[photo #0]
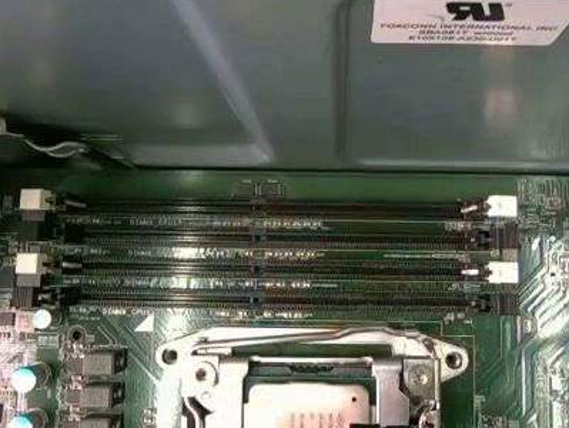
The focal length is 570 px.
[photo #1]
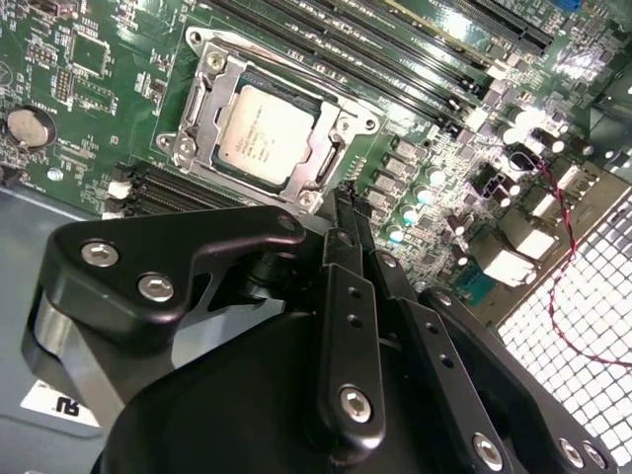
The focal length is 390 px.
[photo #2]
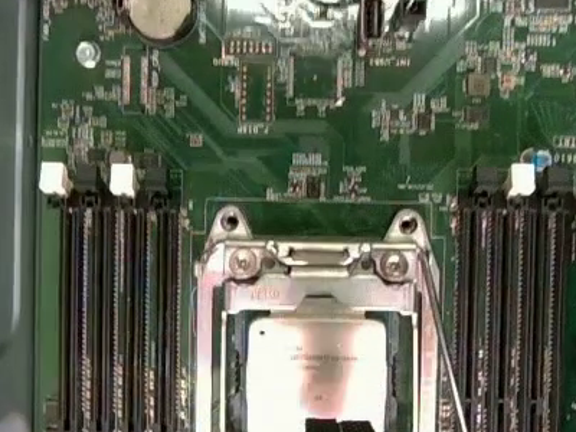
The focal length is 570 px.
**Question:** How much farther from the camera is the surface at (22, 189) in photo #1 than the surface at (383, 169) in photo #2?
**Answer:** 4.5 cm

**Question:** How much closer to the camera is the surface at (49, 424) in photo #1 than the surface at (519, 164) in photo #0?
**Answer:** 4.1 cm

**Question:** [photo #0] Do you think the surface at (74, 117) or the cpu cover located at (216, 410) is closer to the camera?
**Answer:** the surface at (74, 117)

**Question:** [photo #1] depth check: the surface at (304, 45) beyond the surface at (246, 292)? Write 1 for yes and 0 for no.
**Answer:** 1

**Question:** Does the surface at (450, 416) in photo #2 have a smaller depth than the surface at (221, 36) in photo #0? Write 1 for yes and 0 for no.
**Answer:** 0

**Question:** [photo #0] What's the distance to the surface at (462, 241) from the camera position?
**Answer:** 18.3 cm

